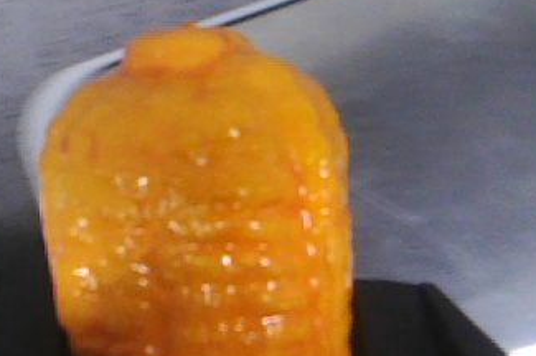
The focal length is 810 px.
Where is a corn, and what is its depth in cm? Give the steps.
Location: (193, 165)
Edge pixels: (59, 308), (349, 302)
Apparent size = sqrt((349 - 59)**2 + (308 - 302)**2) = 290 px
Physical size ~ 3.6 cm
Distance = focal length * physical size / apparent size = 810 * 3.6 / 290 = 10.1 cm
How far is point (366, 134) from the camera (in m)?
0.201
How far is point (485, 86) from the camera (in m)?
0.208
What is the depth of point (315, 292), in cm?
9.5
